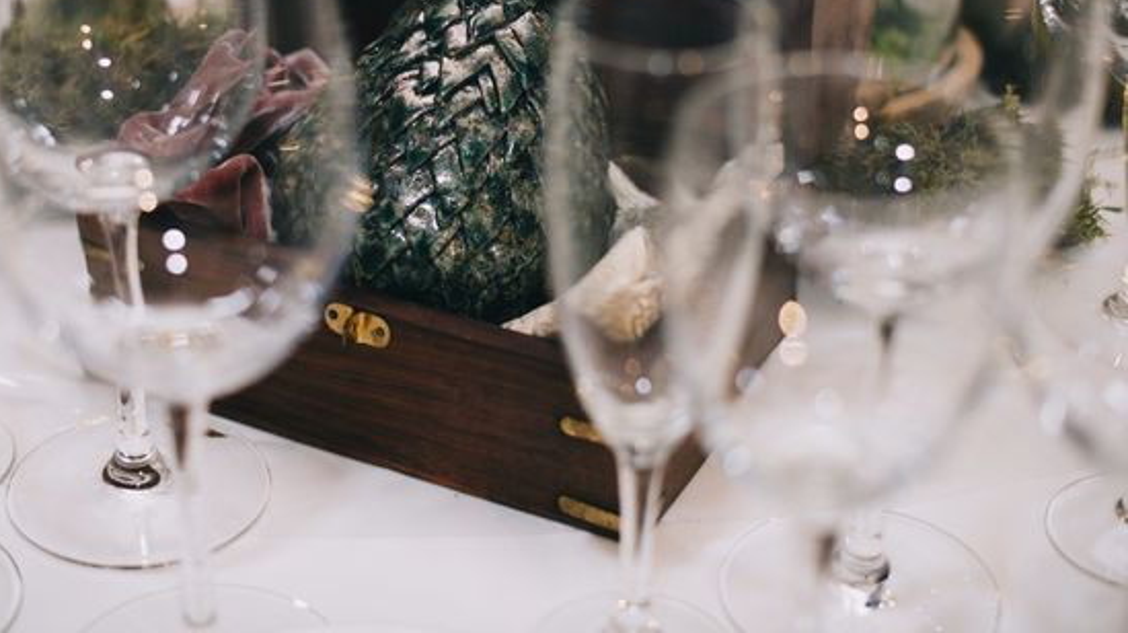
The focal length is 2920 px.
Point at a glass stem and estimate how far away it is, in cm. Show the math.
Position in the image: (130, 401)
Endpoints: (124, 214), (136, 488)
Apparent span = √((136 − 124)² + (488 − 214)²) = 274 px
Real span ≈ 7.1 cm
Distance from the camera = focal length × real span ÷ apparent span = 2920 × 7.1 ÷ 274 = 75.7 cm
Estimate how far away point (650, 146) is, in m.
0.626
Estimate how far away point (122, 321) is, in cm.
65.5
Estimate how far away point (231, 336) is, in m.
0.652
